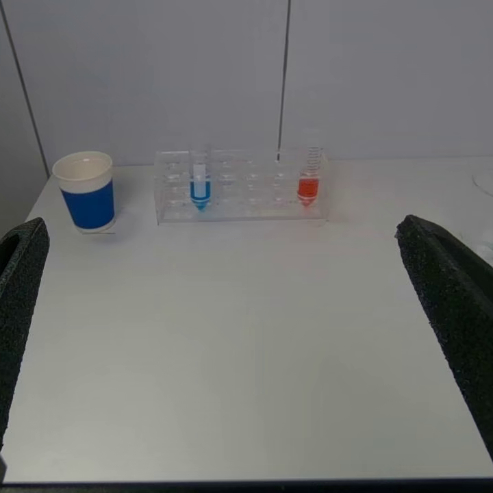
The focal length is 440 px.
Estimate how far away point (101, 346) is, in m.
0.458
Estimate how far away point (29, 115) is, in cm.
72.3
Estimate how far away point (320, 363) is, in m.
0.428
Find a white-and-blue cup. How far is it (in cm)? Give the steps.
Location: (83, 168)
Edges: (81, 152), (85, 232)
Size in pixels = √((85 − 81)² + (232 − 152)²) = 80 px
Real size ≈ 11.0 cm
Distance = focal length × real size / size in pixels = 440 × 11.0 / 80 = 60.5 cm
